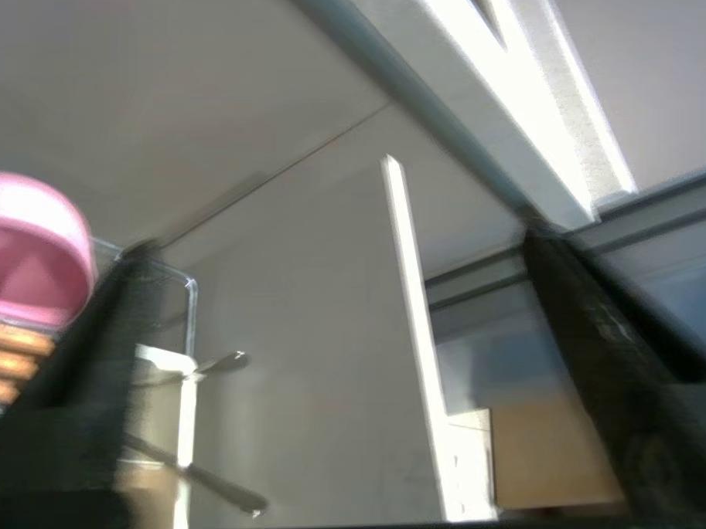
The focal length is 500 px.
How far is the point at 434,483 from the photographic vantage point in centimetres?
27.6

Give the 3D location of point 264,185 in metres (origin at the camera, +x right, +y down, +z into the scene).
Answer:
(-0.085, -0.075, 0.470)

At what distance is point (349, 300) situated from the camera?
349mm

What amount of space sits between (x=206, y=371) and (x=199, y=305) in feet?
0.231

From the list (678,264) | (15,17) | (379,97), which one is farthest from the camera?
(678,264)

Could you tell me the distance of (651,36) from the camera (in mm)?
619

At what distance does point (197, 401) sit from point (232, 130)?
0.740 ft

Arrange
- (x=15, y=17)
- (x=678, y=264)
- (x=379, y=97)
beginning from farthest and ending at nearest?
(x=678, y=264), (x=379, y=97), (x=15, y=17)

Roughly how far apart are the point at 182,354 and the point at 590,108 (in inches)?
21.50

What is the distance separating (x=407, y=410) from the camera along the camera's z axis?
11.74 inches

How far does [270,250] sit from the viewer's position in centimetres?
41.4

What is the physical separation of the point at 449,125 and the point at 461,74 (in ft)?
0.198

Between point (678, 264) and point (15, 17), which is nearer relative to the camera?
point (15, 17)

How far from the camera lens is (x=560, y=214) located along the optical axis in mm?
577

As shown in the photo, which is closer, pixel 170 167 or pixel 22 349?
pixel 22 349

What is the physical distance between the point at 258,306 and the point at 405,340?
0.138 meters

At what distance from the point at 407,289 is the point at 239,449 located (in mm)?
172

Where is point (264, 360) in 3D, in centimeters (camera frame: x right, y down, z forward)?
(-6.8, 7.3, 37.7)

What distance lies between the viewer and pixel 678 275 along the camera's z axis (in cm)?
63.9

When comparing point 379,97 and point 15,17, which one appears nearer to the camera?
point 15,17

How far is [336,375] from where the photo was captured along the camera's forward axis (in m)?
0.333

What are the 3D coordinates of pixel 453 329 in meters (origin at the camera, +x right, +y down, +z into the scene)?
(0.137, 0.091, 0.721)

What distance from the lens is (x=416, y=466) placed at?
0.284 meters
